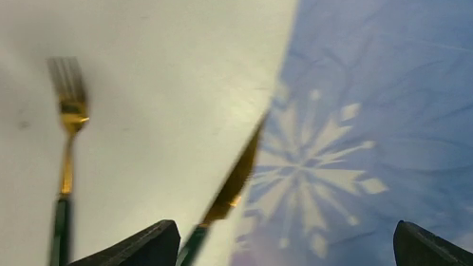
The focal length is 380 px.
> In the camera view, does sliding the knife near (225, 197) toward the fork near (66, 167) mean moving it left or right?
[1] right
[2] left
2
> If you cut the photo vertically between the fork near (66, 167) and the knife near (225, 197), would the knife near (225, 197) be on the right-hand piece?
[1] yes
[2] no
1
